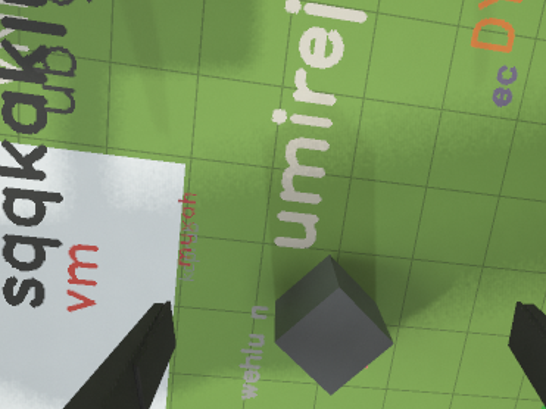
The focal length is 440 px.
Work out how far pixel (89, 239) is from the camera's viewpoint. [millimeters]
162 mm
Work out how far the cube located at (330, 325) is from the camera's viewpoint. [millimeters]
140 mm
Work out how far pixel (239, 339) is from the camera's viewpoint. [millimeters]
172 mm
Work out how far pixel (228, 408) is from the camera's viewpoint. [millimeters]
180 mm
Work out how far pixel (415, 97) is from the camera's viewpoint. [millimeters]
147 mm
